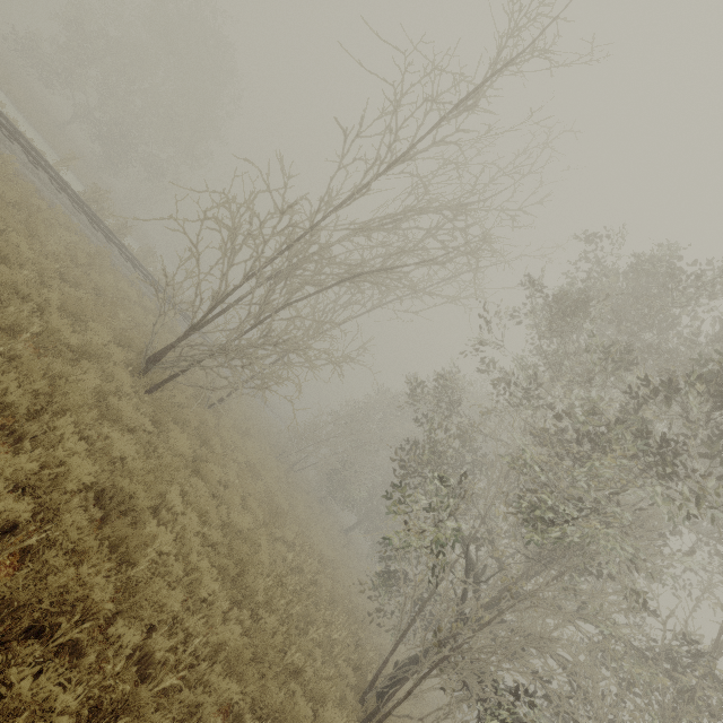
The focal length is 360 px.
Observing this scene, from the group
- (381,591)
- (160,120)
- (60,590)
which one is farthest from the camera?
(160,120)

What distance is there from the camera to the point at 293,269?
10477 mm

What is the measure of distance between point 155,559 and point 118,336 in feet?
22.7

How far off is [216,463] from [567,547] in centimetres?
921

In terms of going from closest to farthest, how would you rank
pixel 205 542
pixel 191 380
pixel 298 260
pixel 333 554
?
pixel 205 542, pixel 298 260, pixel 191 380, pixel 333 554

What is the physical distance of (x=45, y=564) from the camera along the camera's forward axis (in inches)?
141

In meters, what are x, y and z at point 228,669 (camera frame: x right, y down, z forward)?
(-1.90, 4.40, 5.17)

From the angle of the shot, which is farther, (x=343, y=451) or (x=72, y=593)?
(x=343, y=451)

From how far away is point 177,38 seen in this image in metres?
28.4

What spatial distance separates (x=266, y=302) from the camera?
34.6ft

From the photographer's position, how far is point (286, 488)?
719 inches

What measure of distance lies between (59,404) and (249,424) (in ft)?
51.5

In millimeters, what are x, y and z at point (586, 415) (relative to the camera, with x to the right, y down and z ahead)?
(4423, 1053, 7094)

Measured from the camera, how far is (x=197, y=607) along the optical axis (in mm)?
5883

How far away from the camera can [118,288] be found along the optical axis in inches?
533

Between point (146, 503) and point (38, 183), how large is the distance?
45.2 feet

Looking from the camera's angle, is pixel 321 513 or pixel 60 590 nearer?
pixel 60 590

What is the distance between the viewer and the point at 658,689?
8250 millimetres

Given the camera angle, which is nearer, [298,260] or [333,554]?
[298,260]

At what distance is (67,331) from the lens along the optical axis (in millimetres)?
6996

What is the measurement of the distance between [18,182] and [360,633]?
1806 cm
